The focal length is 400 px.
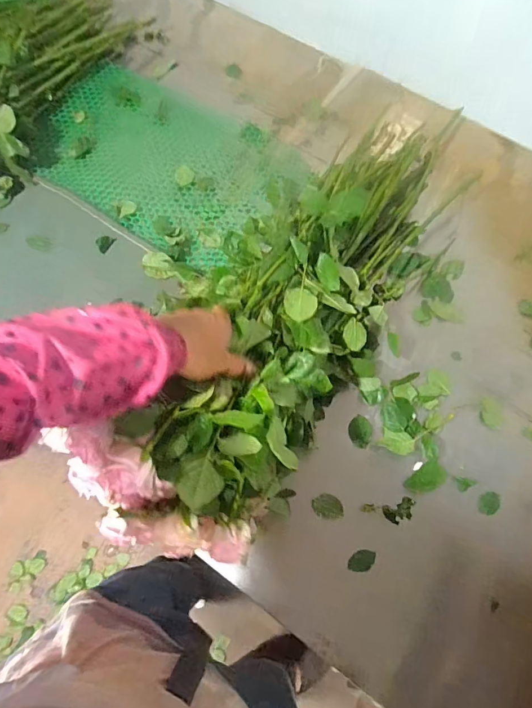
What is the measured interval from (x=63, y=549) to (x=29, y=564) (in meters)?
0.10

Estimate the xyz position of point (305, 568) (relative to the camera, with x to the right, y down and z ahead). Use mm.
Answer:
(92, 501, 923)

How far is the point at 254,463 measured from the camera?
0.46 meters

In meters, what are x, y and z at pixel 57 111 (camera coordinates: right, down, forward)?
(-0.422, -0.492, 0.814)

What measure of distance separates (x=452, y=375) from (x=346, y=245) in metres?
0.27

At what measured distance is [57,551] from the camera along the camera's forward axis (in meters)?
1.22

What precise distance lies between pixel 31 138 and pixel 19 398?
72.6 centimetres

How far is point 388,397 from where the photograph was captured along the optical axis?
24.46 inches

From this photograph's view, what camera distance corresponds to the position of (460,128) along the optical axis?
798 mm

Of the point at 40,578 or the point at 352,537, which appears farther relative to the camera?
the point at 40,578

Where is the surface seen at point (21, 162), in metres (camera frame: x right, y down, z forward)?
(-0.455, -0.357, 0.750)

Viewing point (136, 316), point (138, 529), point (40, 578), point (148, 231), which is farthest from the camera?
point (40, 578)

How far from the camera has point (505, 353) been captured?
2.108ft

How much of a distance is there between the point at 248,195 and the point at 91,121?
377mm

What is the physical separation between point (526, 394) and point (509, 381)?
3.2 centimetres

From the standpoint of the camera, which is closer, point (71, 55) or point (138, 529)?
point (138, 529)

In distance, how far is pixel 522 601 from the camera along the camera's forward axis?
0.58 metres

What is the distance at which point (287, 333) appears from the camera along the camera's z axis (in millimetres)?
515

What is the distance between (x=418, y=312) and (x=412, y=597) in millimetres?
596

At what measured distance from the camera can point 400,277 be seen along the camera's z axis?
703mm

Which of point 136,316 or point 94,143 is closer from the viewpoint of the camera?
point 136,316

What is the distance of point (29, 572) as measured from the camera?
3.892 ft

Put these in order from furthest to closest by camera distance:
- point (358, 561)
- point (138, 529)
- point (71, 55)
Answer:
point (71, 55) → point (358, 561) → point (138, 529)
